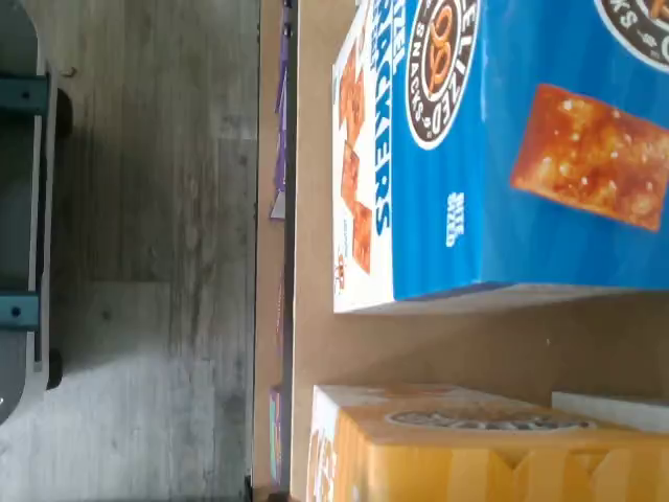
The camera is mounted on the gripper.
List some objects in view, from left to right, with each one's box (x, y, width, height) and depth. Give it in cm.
gray cart: [0, 0, 71, 424], 68.9 cm
blue cracker box: [332, 0, 337, 312], 14.1 cm

